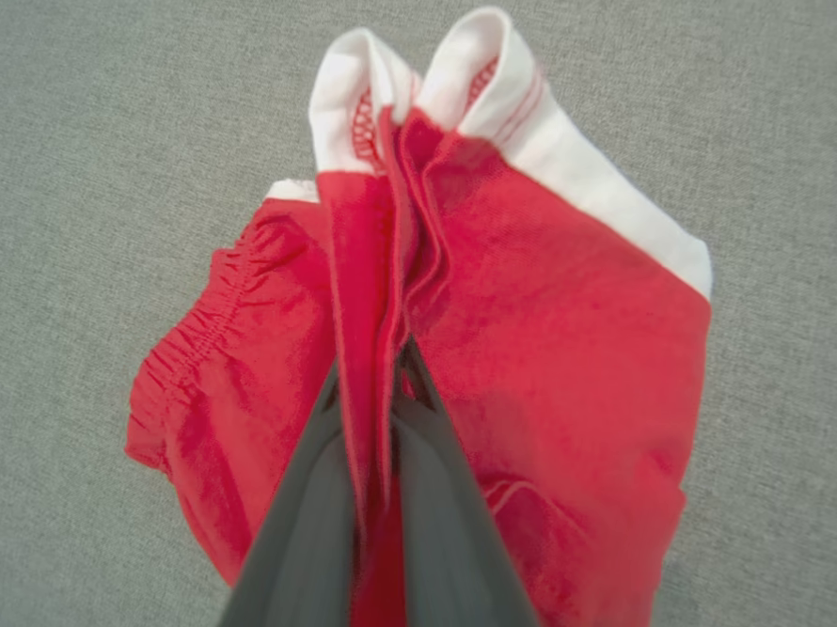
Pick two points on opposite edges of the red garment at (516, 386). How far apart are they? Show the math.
Actual size: about 15.8 cm
Opposite edges: (247, 227), (679, 482)
Apparent size = sqrt((679 - 247)^2 + (482 - 227)^2) = 502 px
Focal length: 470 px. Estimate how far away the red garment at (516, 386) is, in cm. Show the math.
Distance from the camera = focal length * actual size / apparent size = 470 * 15.8 / 502 = 14.8 cm
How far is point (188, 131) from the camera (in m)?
0.220
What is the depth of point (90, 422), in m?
0.207
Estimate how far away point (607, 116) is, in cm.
18.4
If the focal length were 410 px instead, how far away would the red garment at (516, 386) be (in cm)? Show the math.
Distance from the camera = focal length * actual size / apparent size = 410 * 15.8 / 502 = 12.9 cm
